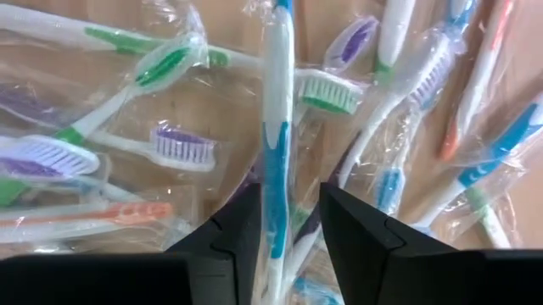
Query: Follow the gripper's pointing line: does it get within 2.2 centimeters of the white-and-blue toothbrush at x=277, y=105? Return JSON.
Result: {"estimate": false}
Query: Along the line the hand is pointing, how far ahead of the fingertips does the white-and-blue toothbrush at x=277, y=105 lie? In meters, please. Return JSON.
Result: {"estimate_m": 0.014}
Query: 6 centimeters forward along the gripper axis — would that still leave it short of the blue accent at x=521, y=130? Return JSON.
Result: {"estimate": false}
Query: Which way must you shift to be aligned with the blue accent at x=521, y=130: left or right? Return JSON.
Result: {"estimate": "right"}
